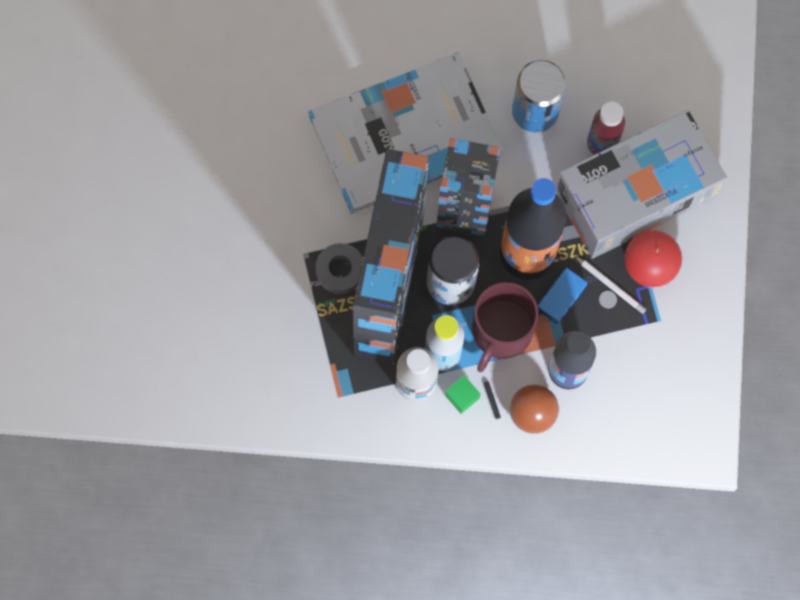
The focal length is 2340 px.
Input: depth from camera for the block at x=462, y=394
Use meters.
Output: 3.12 meters
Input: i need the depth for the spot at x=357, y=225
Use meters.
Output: 3.21 meters
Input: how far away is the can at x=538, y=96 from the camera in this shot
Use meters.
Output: 3.13 meters
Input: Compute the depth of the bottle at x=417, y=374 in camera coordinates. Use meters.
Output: 3.04 meters
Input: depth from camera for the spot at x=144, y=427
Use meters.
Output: 3.14 meters
